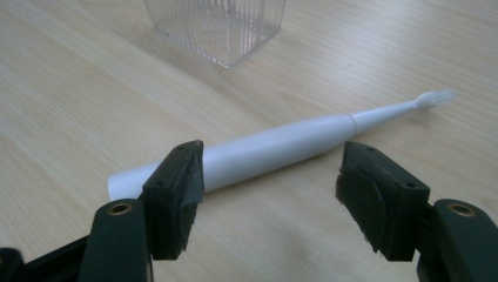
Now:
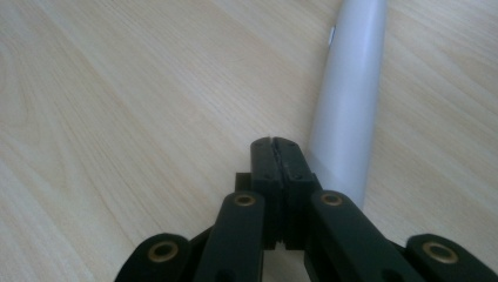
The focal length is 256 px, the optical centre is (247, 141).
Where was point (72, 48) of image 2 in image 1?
[24, 158]
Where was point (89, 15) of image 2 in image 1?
[42, 125]
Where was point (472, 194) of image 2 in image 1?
hidden
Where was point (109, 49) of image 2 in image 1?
[63, 155]
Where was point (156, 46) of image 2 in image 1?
[109, 147]
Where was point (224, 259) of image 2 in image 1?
on the gripper
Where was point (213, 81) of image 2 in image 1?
hidden
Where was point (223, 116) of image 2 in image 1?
hidden
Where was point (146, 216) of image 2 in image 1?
out of view
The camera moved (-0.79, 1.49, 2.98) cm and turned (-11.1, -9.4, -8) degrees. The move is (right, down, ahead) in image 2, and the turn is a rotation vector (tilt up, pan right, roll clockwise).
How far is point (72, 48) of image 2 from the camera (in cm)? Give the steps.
Same point in image 1: (24, 158)
Lens distortion: small
Corrected for the turn = (24, 158) rotated by (11.1, 9.4, 8) degrees = (89, 84)
Parallax in y = 84 − 48 = 36 px
Pixels from centre = 84 − 141 = -57 px
Depth = (focal length × move down − pixels from centre × move ahead) ÷ parallax = (256 × 1.49 − (-57) × 2.98) ÷ 36 = (381.44 − (-169.86)) ÷ 36 = 551.3 ÷ 36 = 15.3 cm
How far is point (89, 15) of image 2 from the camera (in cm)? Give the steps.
Same point in image 1: (42, 125)
Lens distortion: small
Corrected for the turn = (42, 125) rotated by (11.1, 9.4, 8) degrees = (104, 54)
Parallax in y = 54 − 15 = 39 px
Pixels from centre = 54 − 141 = -87 px
Depth = (focal length × move down − pixels from centre × move ahead) ÷ parallax = (256 × 1.49 − (-87) × 2.98) ÷ 39 = (381.44 − (-259.26)) ÷ 39 = 640.7 ÷ 39 = 16.4 cm
